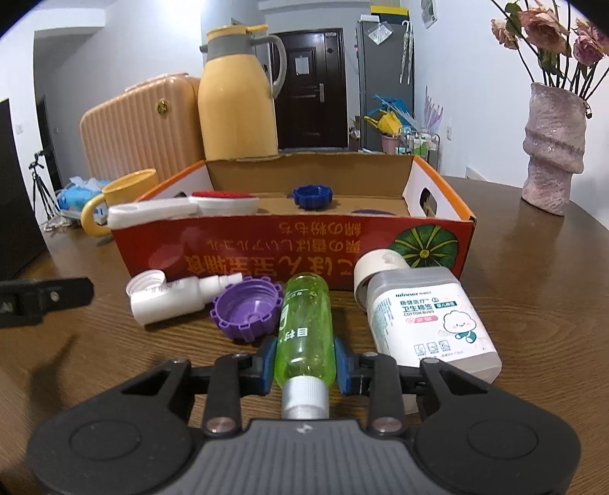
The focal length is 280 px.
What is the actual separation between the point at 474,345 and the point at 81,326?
1.039ft

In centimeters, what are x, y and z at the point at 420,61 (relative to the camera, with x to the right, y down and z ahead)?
(102.0, -189.1, 181.7)

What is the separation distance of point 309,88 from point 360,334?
15.014 ft

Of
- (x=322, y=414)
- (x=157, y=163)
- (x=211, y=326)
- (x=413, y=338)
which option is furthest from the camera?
(x=157, y=163)

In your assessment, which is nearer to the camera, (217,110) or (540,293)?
(540,293)

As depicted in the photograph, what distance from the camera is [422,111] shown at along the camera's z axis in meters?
2.002

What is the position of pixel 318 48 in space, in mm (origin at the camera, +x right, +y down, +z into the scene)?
(193, -3446, 3303)

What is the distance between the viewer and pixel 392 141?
219.6cm

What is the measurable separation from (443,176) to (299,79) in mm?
4245

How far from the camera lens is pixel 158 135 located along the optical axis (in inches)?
16.99

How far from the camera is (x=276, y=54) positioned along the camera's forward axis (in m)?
3.478

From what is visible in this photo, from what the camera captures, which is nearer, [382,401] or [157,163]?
[382,401]

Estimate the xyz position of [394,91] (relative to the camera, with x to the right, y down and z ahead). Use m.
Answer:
(0.885, -1.826, 2.285)

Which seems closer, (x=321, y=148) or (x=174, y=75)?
(x=174, y=75)

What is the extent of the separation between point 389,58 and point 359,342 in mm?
2994

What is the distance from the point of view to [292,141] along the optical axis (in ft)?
14.040

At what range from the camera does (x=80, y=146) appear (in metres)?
2.555

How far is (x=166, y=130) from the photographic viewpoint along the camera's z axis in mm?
425

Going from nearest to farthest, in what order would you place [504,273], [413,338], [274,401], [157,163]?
[413,338] → [274,401] → [504,273] → [157,163]

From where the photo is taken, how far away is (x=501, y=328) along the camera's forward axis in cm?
18.2

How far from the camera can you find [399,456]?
4.5 cm

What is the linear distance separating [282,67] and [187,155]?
23.3 cm

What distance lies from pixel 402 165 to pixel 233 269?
0.281 m
